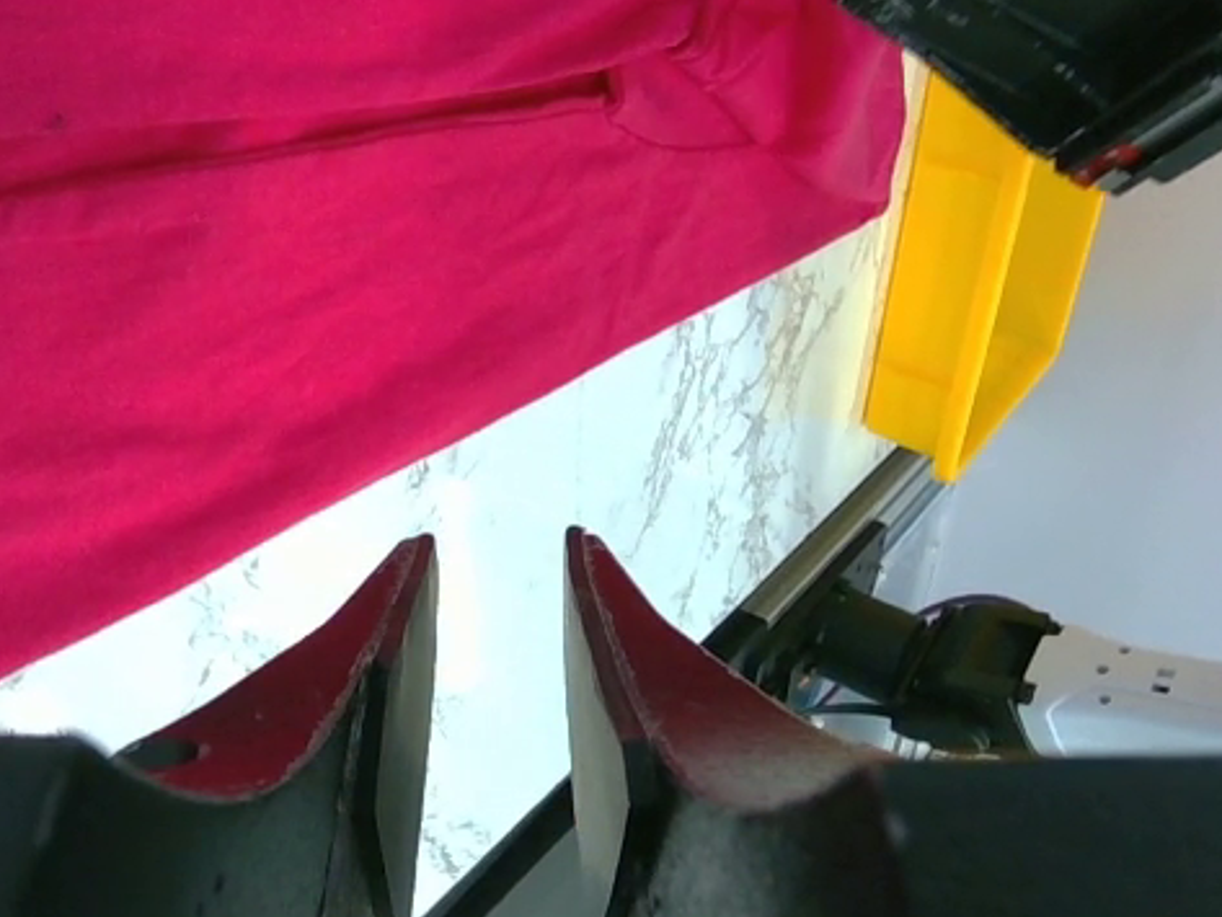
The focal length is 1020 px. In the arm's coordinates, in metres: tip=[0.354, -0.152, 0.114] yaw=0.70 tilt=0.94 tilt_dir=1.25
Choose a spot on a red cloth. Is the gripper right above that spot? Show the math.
Red cloth: pixel (156, 161)
Going straight down, the gripper lands at: (122, 380)
Offset right in the image: about 0.015 m
Offset up in the image: about 0.043 m
Image right, in the arm's axes = (cos(yaw), sin(yaw)) = (cos(0.70), sin(0.70)) = (0.765, 0.644)
Image up, in the arm's axes = (-sin(yaw), cos(yaw)) = (-0.644, 0.765)
Move = offset right * image right + offset up * image up = 0.015 * (0.765, 0.644) + 0.043 * (-0.644, 0.765) = (-0.016, 0.043) m
Goal = tip + move = (0.354, -0.152) + (-0.016, 0.043) = (0.338, -0.109) m
Length of the move = sqrt((-0.016)^2 + 0.043^2) = 0.046 m
Lined up (within 0.02 m)? 0.046 >= 0.02, so no
